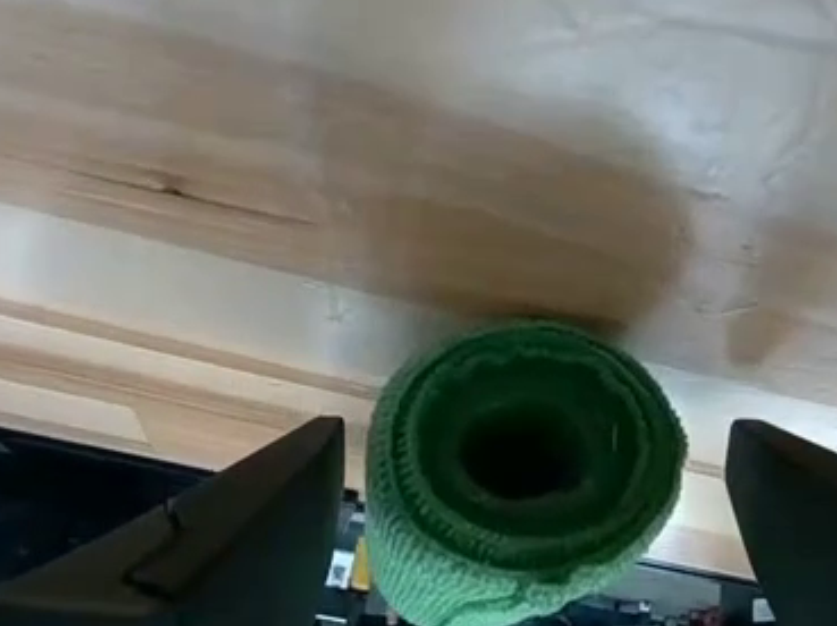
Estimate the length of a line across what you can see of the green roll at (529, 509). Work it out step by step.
True size ~ 3.1 cm
Opposite edges: (477, 331), (558, 608)
Apparent size = sqrt((558 - 477)**2 + (608 - 331)**2) = 289 px
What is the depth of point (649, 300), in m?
0.087
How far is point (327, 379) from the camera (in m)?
0.130
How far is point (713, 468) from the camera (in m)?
0.143
